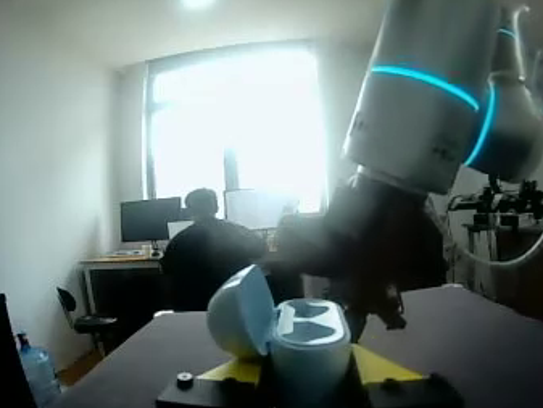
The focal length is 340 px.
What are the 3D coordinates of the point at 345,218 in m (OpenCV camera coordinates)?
(0.055, 0.011, 0.248)

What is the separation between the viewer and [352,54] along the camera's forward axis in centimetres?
284.4

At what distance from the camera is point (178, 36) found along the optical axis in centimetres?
260.9

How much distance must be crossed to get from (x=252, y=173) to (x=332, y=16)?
4.989ft

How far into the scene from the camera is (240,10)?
7.700 ft

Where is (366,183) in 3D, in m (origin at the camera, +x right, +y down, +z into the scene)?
(0.069, -0.016, 0.241)

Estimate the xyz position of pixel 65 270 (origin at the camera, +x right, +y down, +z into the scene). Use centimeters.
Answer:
(-153.0, 45.7, 213.0)

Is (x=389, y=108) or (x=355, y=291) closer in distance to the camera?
(x=389, y=108)

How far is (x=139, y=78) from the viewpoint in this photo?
303.2cm

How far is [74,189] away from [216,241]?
4.710 feet

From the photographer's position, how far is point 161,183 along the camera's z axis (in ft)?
9.902

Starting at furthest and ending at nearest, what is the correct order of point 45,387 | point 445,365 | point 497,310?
1. point 45,387
2. point 497,310
3. point 445,365

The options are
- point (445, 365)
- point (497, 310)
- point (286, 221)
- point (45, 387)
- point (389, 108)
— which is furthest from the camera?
point (45, 387)

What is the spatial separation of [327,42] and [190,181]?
70.17 inches

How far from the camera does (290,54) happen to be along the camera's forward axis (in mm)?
2894

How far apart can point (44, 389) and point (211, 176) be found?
85.76 inches

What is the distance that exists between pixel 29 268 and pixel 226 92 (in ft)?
7.119

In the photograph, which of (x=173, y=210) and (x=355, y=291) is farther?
(x=173, y=210)

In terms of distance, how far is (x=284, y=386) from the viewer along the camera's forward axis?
94mm

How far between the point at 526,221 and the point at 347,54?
2114mm

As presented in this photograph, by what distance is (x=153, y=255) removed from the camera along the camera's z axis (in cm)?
221.2

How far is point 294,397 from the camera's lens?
9.3 cm

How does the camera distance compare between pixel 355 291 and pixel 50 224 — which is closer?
pixel 355 291
